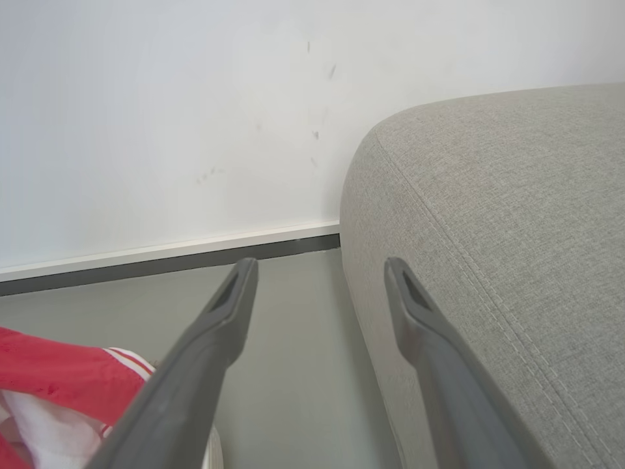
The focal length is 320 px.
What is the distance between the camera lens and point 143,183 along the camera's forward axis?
0.61 metres

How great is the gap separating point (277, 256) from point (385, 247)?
51.2cm

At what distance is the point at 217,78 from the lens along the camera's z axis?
51.2cm

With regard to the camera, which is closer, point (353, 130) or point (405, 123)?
point (405, 123)

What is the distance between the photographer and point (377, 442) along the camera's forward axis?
429mm

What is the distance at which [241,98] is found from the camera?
53.5 cm

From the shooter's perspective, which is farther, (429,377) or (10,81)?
(10,81)

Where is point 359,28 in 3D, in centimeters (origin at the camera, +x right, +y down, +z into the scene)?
(7.0, -30.8, 49.1)

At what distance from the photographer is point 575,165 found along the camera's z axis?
0.22 meters

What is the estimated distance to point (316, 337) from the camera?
59.0 cm

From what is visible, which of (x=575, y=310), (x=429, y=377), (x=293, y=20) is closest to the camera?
(x=429, y=377)

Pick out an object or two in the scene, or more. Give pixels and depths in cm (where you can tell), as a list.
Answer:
- clothing [12, 370]
- seat [565, 228]: 17.8 cm

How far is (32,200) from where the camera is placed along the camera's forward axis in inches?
23.94

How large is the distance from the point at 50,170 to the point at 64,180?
0.03 m

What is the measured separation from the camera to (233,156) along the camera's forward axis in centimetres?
59.8

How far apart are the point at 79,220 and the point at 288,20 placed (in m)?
0.53

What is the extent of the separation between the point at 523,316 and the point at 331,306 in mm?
508

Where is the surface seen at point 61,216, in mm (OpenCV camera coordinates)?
(-484, -34, 636)
